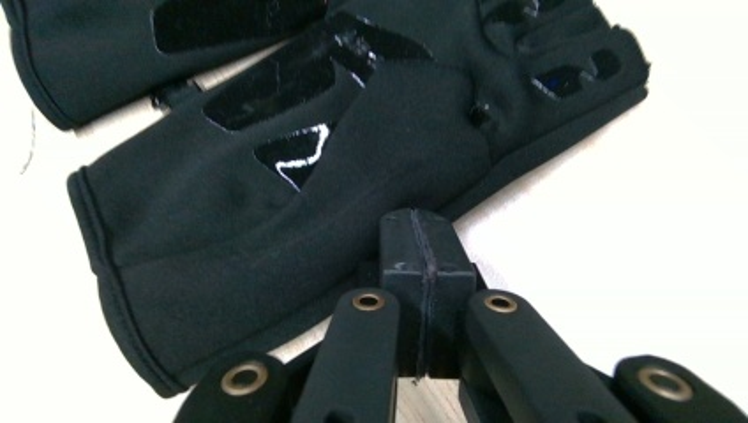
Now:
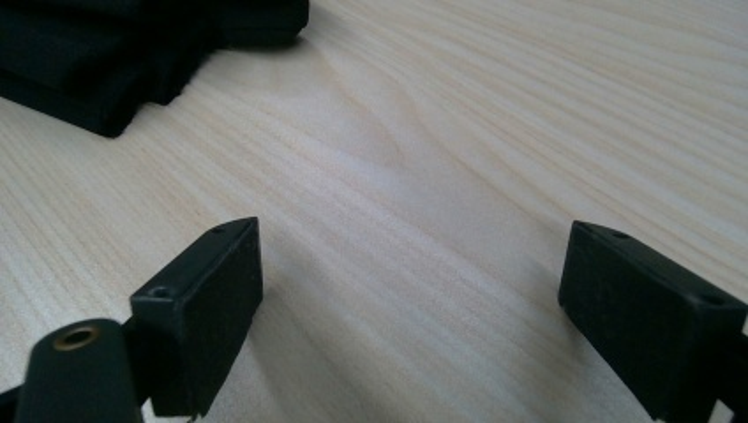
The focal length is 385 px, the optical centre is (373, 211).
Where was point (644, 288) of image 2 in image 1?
on the gripper
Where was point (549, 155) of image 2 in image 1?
out of view
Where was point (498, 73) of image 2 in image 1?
out of view
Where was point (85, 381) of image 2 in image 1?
on the gripper
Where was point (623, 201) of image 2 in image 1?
out of view
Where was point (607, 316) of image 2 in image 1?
on the gripper
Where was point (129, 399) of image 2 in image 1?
on the gripper
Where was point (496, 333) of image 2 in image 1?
out of view
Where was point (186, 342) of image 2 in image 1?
on the gripper
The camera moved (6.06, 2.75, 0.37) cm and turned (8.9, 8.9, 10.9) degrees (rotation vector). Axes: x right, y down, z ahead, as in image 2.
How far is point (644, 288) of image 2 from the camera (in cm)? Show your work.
Match in image 1: it moves with the camera, so can't triangulate
Estimated depth ≈ 6.6 cm
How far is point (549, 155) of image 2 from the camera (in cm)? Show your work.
Match in image 1: out of view, so can't triangulate
Estimated depth ≈ 12.7 cm
